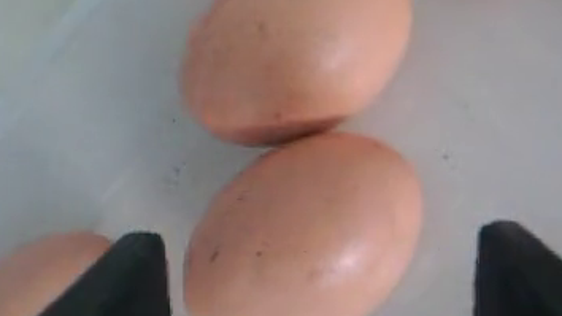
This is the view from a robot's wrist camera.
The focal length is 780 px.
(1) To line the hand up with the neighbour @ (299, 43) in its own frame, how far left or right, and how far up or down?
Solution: It's 0.3 centimeters left and 2.1 centimeters up in the gripper's frame.
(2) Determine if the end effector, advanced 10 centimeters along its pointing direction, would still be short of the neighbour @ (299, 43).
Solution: Nope.
